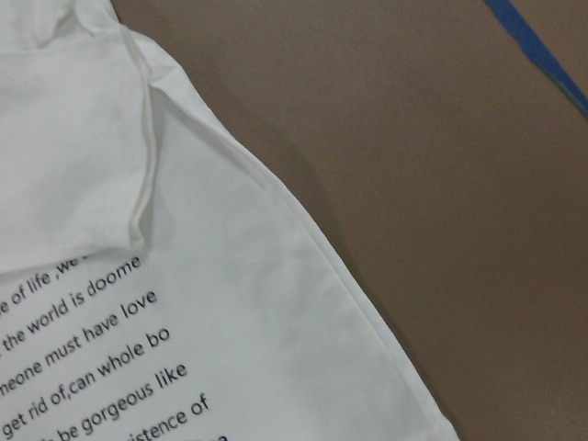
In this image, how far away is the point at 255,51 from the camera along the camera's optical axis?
0.794 ft

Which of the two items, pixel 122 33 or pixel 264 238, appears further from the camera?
pixel 122 33

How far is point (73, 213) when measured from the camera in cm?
25.4

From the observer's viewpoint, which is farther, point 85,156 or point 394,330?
point 85,156

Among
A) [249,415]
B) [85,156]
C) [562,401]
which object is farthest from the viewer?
[85,156]

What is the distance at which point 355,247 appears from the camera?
0.225m

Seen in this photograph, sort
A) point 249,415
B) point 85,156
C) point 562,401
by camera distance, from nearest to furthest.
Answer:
1. point 562,401
2. point 249,415
3. point 85,156

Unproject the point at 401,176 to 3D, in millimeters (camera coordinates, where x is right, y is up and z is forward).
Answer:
(55, 22, 221)

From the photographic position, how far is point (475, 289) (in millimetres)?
210

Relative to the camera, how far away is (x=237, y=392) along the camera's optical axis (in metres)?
0.229

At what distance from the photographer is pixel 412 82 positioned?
0.728ft

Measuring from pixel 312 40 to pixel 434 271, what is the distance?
5.53 inches

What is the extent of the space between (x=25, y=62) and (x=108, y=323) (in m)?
0.175

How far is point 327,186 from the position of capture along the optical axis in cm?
22.9

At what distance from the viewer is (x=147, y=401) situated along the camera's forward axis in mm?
236

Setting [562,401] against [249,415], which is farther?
[249,415]

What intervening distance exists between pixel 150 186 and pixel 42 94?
0.094 metres

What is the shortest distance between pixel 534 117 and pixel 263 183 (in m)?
0.141

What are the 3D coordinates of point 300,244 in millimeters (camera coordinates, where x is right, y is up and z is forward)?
(3, -14, 228)

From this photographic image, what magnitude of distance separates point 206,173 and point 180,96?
0.047 meters

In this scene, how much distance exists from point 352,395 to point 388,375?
21 millimetres

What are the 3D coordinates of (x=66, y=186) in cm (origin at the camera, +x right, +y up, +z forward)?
(-13.7, 2.0, 25.4)

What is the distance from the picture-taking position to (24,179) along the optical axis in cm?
26.0
